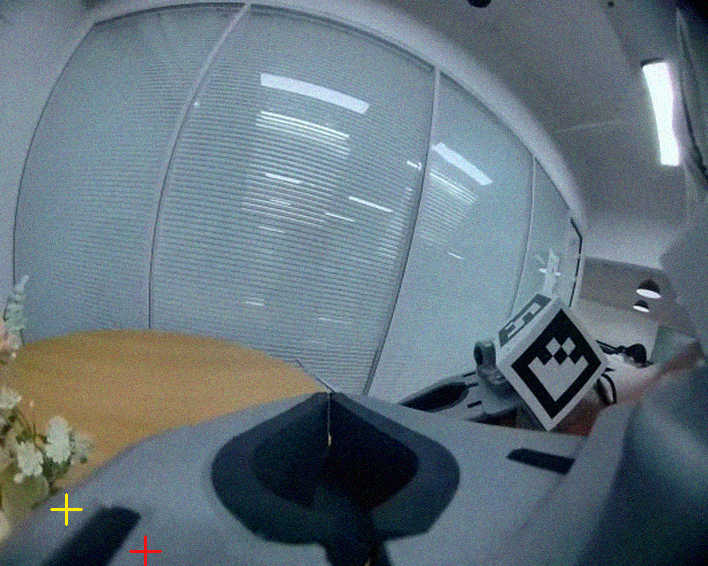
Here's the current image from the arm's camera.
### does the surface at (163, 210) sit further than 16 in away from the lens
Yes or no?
Yes.

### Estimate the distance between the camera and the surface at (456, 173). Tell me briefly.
Around 38.8 in.

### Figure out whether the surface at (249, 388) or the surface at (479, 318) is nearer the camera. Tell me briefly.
That's the surface at (249, 388).

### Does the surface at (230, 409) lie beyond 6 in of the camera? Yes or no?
Yes.

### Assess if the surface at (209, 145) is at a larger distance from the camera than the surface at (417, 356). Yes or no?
No.

